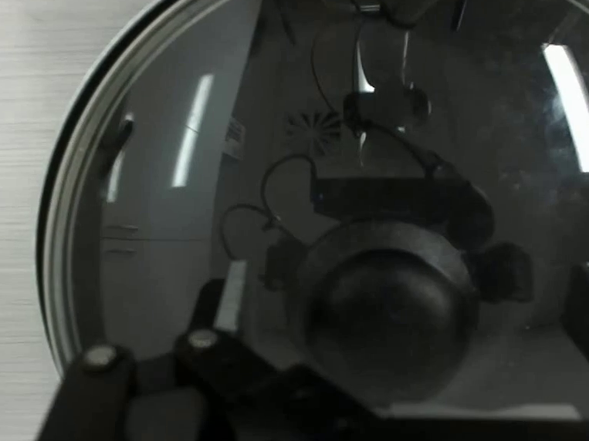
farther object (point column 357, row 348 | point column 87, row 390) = Point column 357, row 348
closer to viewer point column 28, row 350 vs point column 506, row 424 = Point column 506, row 424
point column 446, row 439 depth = 9 cm
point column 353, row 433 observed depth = 8 cm
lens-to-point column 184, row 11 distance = 20 cm
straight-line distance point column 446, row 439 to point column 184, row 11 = 17 cm
